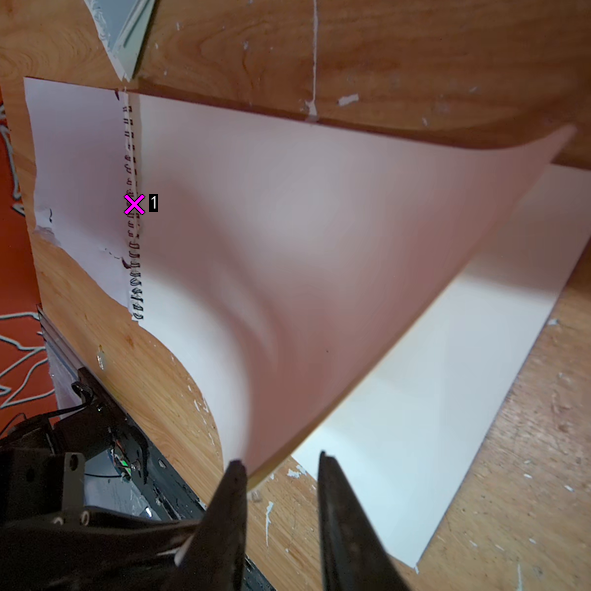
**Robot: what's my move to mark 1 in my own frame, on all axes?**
0.132 meters to the left; 0.020 meters up; 0.227 meters forward

